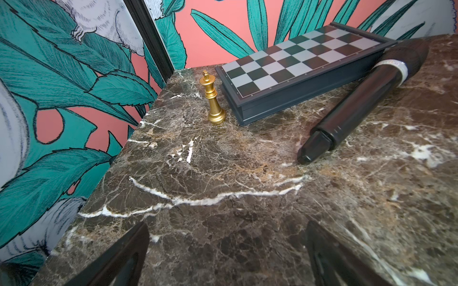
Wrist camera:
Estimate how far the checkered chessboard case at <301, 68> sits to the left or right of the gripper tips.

11.6 centimetres to the right to line up with the checkered chessboard case.

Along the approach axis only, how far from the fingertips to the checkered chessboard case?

Something like 20.0 centimetres.

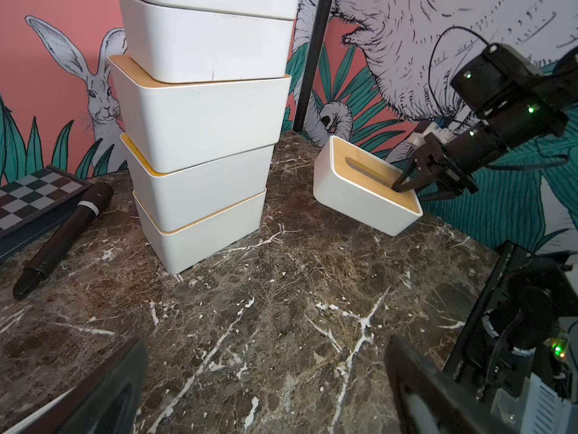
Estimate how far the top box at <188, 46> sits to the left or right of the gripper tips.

7.3 centimetres to the left to line up with the top box at <188, 46>.

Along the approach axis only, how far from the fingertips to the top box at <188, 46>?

Something like 21.9 centimetres.

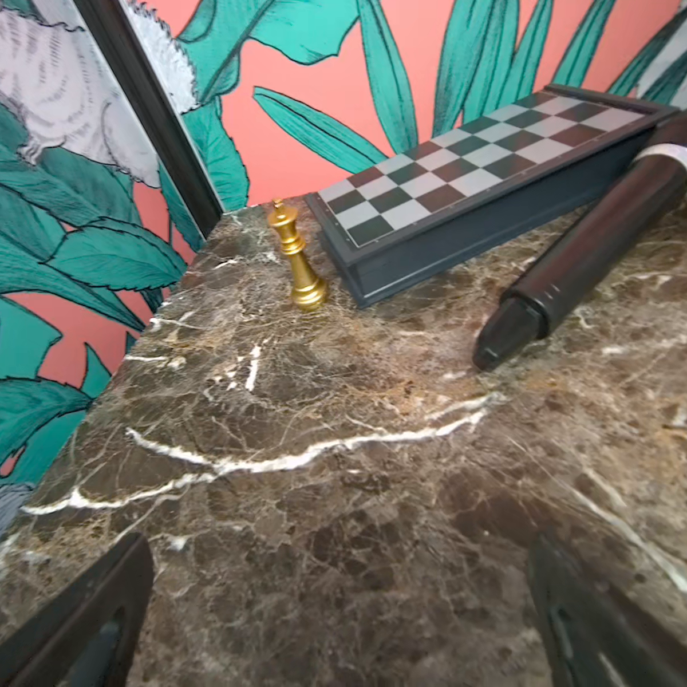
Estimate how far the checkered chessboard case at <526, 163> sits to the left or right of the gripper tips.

13.6 centimetres to the right to line up with the checkered chessboard case.

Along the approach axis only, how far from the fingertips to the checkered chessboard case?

Something like 23.3 centimetres.

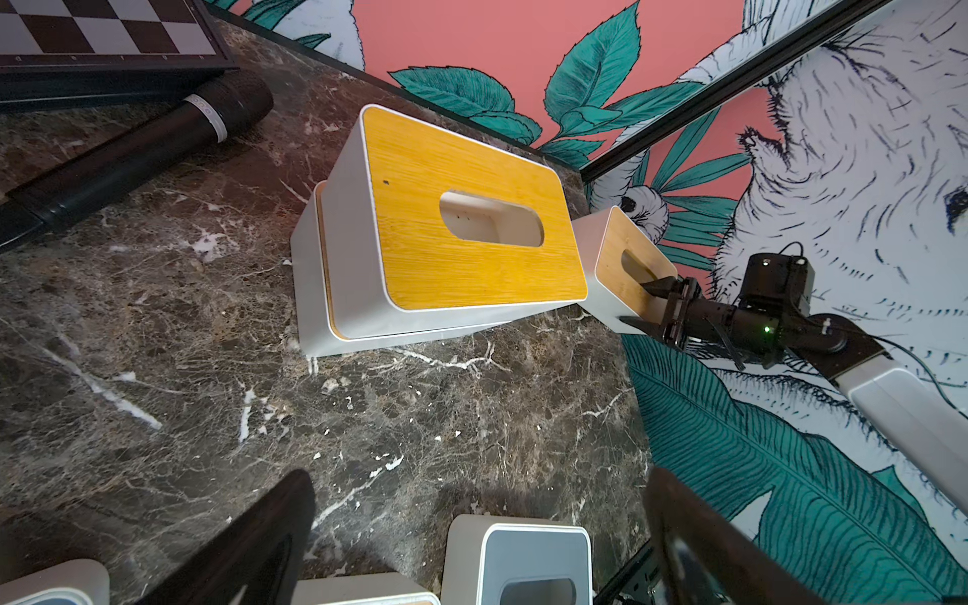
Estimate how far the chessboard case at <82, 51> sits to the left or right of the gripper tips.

29.2 centimetres to the left to line up with the chessboard case.

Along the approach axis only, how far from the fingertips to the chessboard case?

Something like 23.8 centimetres.

